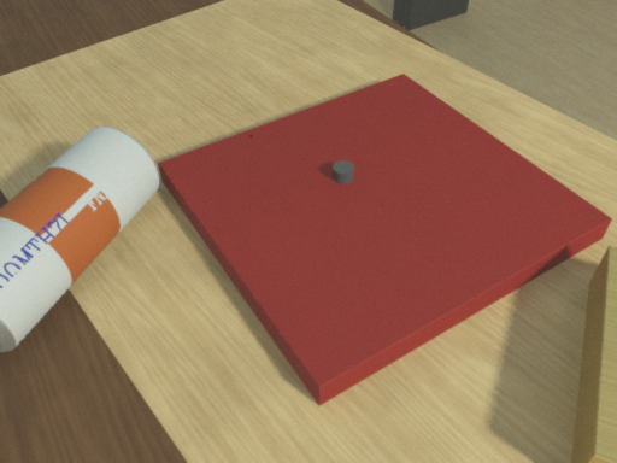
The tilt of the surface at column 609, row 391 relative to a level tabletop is 0 deg.
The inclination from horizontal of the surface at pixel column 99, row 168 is 29 deg.
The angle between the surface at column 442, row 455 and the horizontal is 0 deg.
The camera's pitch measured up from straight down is 45 deg.
